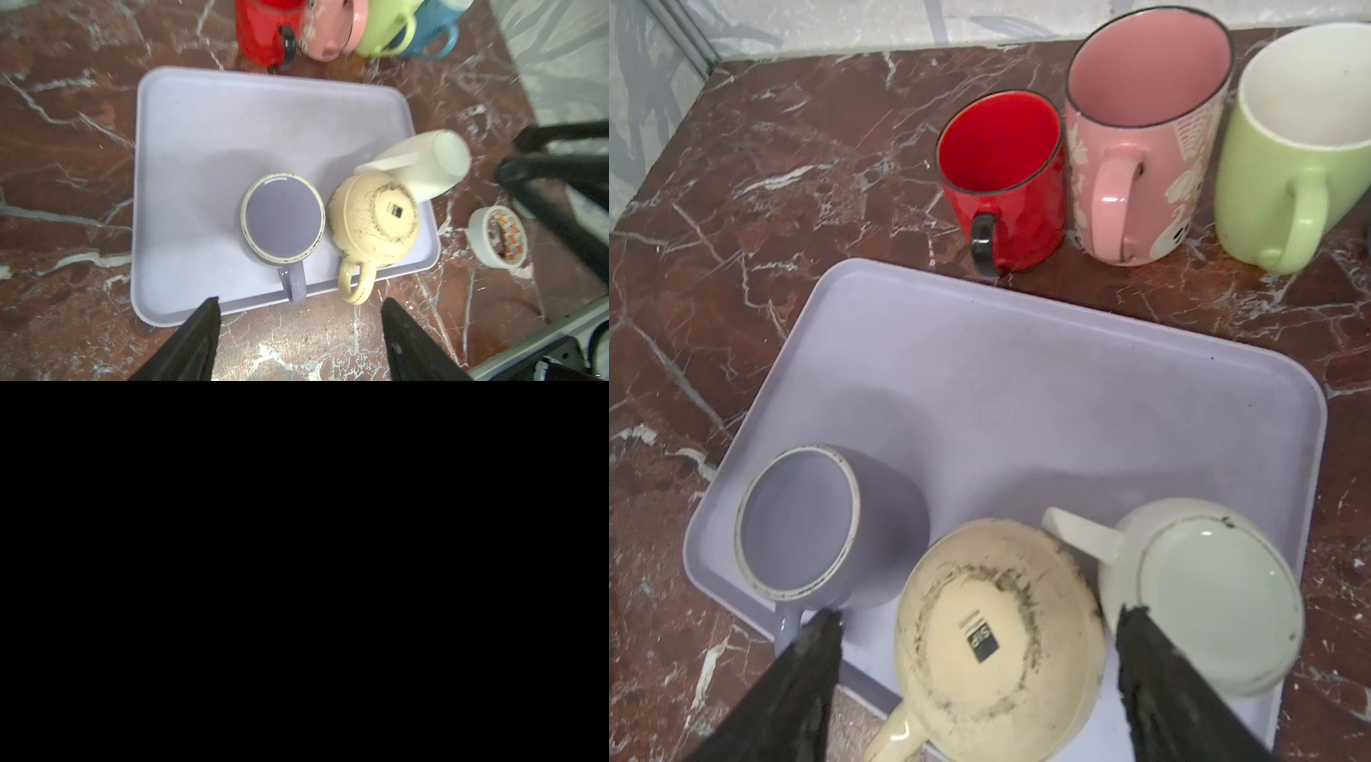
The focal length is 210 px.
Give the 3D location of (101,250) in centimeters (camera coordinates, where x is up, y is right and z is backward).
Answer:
(-5.7, -20.3, -21.4)

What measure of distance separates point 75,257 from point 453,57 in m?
0.67

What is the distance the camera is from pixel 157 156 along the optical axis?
0.24m

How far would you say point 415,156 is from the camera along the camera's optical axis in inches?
9.37

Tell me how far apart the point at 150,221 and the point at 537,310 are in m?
0.59

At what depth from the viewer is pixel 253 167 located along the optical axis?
27.3 cm

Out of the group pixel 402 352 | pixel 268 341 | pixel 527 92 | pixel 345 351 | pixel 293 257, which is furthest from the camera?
pixel 527 92

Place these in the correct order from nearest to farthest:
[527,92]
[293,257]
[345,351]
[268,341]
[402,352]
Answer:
1. [402,352]
2. [293,257]
3. [268,341]
4. [345,351]
5. [527,92]

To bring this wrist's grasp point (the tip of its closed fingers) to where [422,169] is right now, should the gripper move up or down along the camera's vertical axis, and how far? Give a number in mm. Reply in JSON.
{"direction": "up", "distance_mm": 72}

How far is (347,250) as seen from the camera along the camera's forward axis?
0.22 m

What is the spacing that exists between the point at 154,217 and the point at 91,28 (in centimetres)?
23.3

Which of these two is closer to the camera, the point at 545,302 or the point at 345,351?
the point at 345,351

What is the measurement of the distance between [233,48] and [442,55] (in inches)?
12.43

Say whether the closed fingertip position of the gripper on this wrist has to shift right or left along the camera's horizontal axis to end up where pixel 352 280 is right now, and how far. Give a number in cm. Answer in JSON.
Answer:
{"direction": "right", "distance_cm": 6.4}

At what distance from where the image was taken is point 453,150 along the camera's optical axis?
0.767 ft

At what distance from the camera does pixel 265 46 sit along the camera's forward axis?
27.3 centimetres

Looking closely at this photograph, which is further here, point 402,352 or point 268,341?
point 268,341

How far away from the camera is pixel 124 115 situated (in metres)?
0.25

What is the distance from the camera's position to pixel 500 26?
0.53 metres

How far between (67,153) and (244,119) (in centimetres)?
18.7

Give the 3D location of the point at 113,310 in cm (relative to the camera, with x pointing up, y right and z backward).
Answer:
(-11.0, -18.5, -20.7)

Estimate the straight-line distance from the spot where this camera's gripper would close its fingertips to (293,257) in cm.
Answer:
8.5

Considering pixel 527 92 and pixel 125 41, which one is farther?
pixel 527 92

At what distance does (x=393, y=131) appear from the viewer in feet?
1.15

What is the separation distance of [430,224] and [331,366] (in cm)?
22.7

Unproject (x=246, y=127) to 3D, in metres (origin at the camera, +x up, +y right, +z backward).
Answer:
(0.077, -0.075, -0.282)

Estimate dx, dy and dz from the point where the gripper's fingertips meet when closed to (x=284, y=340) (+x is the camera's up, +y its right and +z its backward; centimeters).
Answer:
(-10.9, -2.1, -14.9)
